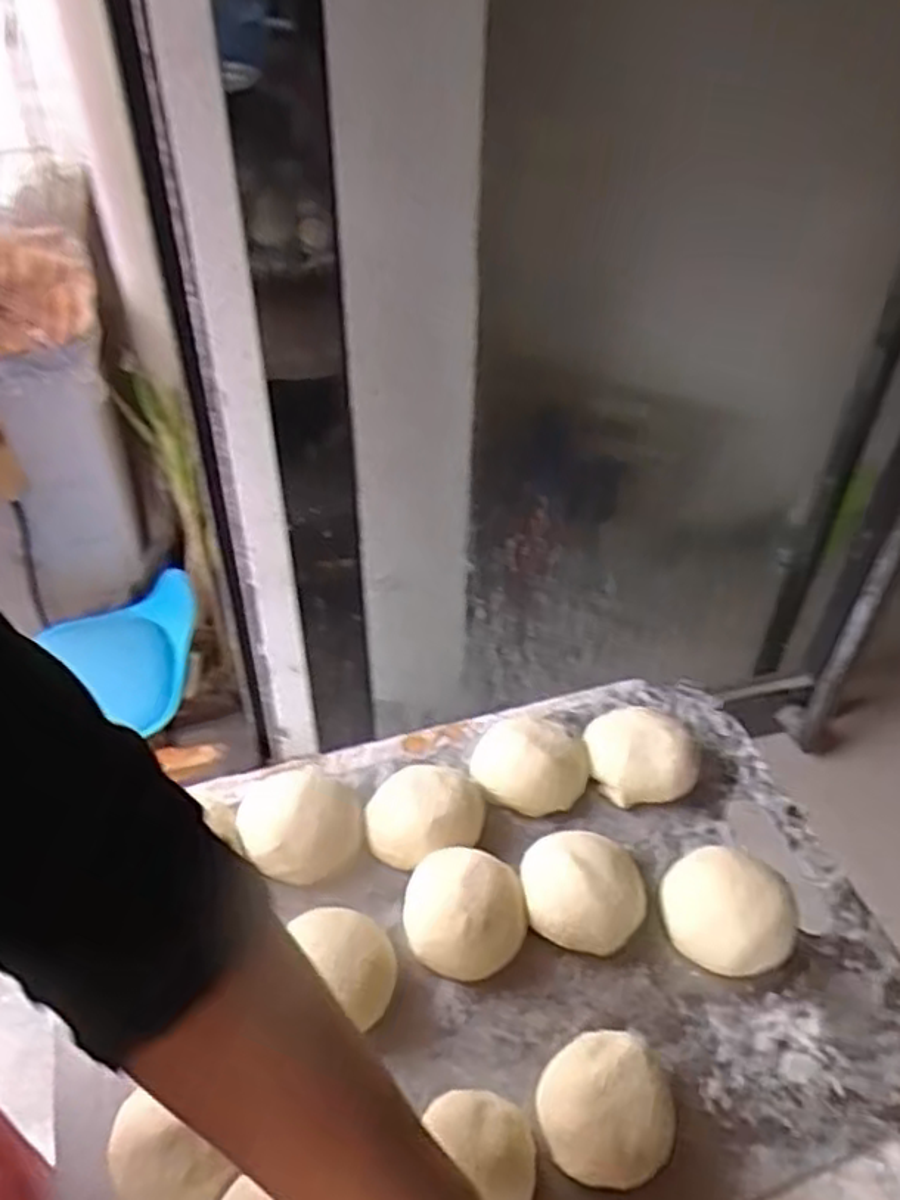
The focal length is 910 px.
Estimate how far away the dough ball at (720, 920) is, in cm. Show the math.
Edges: (660, 911), (797, 911)
True span ~ 7.8 cm
Apparent span = 797 - 660 = 137 px
Depth = focal length * true span / apparent span = 910 * 7.8 / 137 = 51.8 cm
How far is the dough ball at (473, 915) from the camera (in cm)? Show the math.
Edges: (466, 847), (467, 983)
True span ~ 7.7 cm
Apparent span = sqrt((467 - 466)**2 + (983 - 847)**2) = 136 px
Depth = focal length * true span / apparent span = 910 * 7.7 / 136 = 51.5 cm
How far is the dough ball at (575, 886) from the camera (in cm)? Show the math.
Edges: (523, 893), (646, 893)
True span ~ 7.1 cm
Apparent span = 646 - 523 = 123 px
Depth = focal length * true span / apparent span = 910 * 7.1 / 123 = 52.5 cm
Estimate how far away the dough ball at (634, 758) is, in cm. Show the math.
Edges: (587, 757), (700, 757)
True span ~ 7.4 cm
Apparent span = 700 - 587 = 113 px
Depth = focal length * true span / apparent span = 910 * 7.4 / 113 = 59.6 cm
